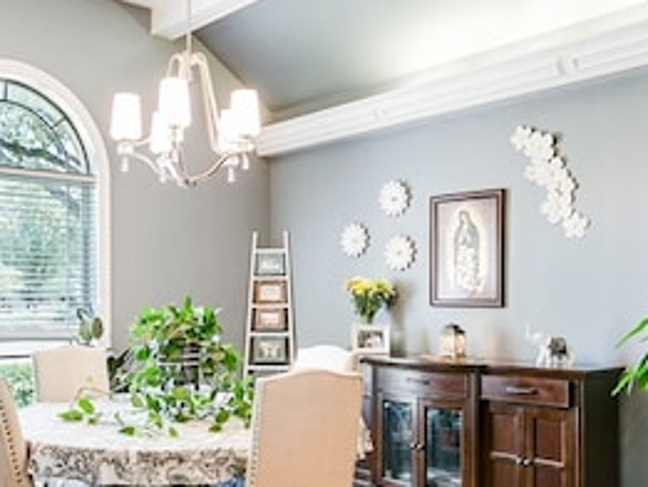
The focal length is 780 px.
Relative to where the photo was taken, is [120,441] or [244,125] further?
[244,125]

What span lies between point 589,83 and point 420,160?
116 centimetres

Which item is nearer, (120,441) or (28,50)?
(120,441)

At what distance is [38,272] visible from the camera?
4.74m

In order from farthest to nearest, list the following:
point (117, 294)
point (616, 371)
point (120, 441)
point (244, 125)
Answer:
point (117, 294) → point (616, 371) → point (244, 125) → point (120, 441)

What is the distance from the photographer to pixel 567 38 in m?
4.40

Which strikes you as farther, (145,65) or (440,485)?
(145,65)

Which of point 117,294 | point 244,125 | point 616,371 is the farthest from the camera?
point 117,294

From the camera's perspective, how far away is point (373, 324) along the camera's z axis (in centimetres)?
529

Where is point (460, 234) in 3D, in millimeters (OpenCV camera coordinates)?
(804, -37, 4893)

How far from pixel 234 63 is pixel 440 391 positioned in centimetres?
290

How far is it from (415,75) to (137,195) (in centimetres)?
197

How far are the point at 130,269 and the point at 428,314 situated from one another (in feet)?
6.51

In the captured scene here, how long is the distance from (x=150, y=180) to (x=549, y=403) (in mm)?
2937

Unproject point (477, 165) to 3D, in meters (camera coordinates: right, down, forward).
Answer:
(0.89, -0.45, 4.85)

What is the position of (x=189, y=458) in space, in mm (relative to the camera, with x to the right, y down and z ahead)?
(-437, 694, 2414)

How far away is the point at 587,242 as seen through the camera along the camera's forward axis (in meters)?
4.39

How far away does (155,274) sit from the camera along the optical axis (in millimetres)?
5262

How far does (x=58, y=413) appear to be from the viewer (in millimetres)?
3041

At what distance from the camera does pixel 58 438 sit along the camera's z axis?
2.53 meters

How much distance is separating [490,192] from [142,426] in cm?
276

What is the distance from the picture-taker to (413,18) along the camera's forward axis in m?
4.78

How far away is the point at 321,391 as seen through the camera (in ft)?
8.24
